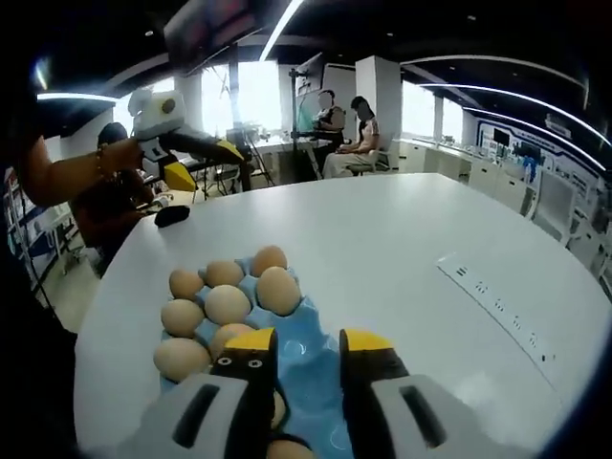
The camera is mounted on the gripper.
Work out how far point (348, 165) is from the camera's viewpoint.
186.9 centimetres
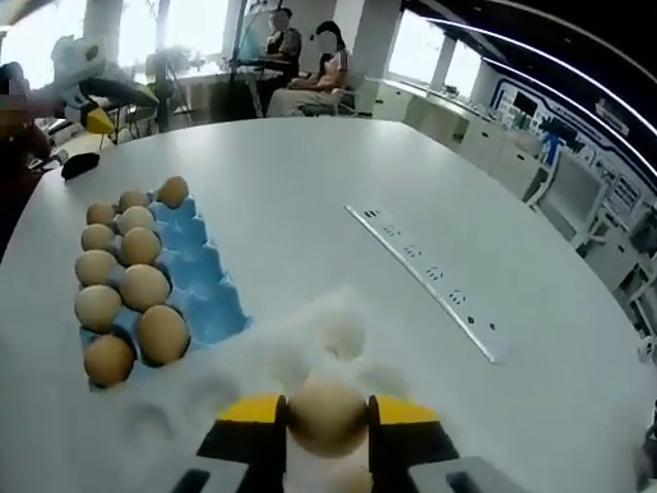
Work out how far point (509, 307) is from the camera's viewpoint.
29.7 centimetres
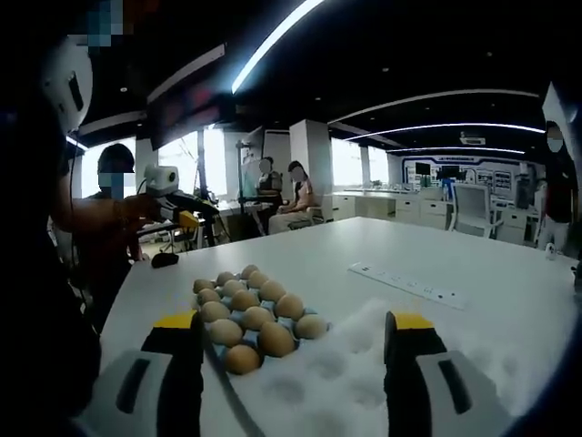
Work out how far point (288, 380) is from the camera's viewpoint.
13.8 centimetres
